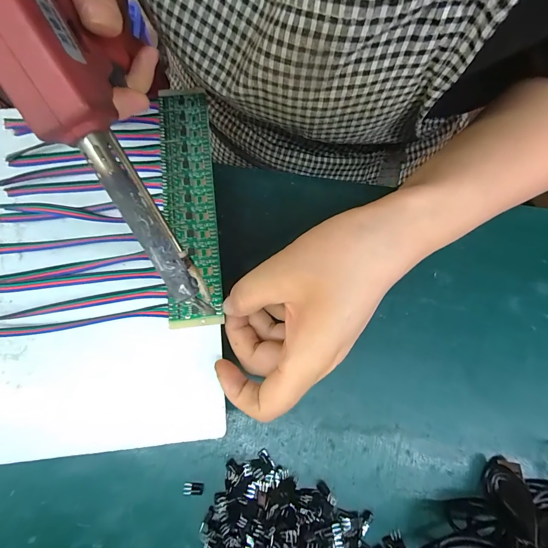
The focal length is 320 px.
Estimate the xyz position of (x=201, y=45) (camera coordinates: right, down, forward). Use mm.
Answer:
(-41, -131, 181)

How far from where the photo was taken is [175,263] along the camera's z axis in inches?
5.92

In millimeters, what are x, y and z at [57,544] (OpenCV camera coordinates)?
(-130, 163, 190)

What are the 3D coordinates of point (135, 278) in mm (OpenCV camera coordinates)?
(-85, 3, 194)

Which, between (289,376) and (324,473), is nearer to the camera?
(289,376)

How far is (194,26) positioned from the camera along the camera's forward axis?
0.576ft

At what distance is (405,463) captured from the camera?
0.674ft

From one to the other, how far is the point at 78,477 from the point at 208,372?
0.108 m

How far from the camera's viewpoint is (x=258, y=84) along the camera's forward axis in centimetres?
17.5

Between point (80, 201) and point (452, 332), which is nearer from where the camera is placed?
point (80, 201)

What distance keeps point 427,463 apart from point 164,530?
0.172 meters

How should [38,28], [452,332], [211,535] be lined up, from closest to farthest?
[38,28] < [211,535] < [452,332]

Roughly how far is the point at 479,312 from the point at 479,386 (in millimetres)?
51

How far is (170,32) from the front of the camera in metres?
0.180

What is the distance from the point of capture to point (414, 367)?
222 millimetres

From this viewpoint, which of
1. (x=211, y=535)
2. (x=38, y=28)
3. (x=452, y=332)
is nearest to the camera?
(x=38, y=28)

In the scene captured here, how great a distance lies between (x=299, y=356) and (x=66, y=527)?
0.187 meters

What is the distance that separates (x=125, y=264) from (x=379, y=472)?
20.8 cm

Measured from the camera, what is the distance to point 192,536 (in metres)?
0.194

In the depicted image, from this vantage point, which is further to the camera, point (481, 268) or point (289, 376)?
point (481, 268)

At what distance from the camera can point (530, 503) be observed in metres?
0.179

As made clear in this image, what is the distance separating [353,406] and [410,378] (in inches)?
1.77

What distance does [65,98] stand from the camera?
119 mm
